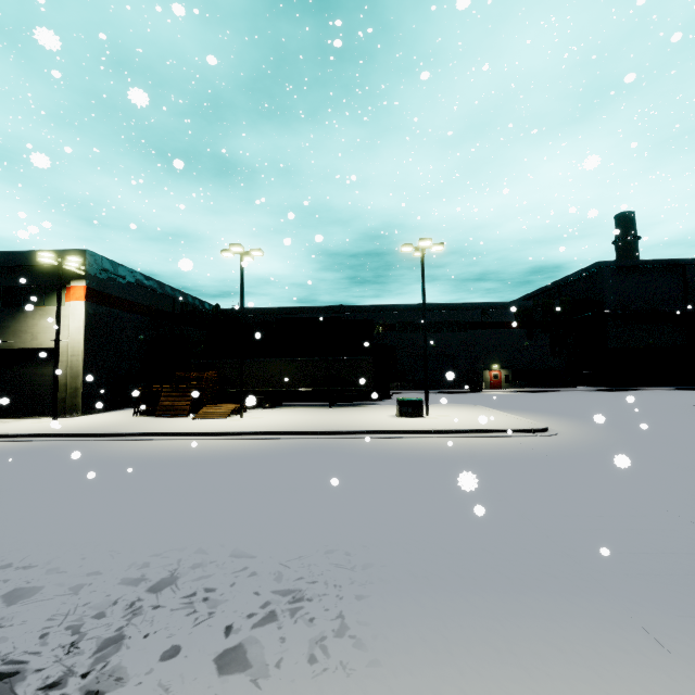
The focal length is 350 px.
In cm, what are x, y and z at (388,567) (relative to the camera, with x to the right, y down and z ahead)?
(60, 324, 511)

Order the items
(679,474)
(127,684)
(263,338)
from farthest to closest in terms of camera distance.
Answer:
(263,338) → (679,474) → (127,684)

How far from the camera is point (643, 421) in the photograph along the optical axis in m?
18.1

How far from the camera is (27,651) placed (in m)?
3.67

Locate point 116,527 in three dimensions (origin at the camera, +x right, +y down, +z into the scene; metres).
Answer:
(-4.40, 3.43, 6.62)

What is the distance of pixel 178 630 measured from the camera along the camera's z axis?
3.93m

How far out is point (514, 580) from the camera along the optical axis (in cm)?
476

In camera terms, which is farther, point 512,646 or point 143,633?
point 143,633

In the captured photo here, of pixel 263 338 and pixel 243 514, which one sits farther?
pixel 263 338

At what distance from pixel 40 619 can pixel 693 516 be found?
10633 millimetres

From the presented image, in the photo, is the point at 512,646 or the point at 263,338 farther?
the point at 263,338

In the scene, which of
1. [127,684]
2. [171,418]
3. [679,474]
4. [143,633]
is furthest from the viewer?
[171,418]

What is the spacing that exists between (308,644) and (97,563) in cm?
386

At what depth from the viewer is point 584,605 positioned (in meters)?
4.22

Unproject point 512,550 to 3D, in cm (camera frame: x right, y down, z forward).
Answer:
(262, 323, 554)

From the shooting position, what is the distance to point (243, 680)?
10.7 feet

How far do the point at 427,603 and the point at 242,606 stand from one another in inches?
90.0

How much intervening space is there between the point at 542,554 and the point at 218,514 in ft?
19.5

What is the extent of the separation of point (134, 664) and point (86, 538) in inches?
147

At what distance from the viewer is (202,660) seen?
3512 mm

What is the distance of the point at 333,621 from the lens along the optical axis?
402cm

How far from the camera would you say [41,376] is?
22984 mm

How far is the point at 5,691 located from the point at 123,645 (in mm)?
910
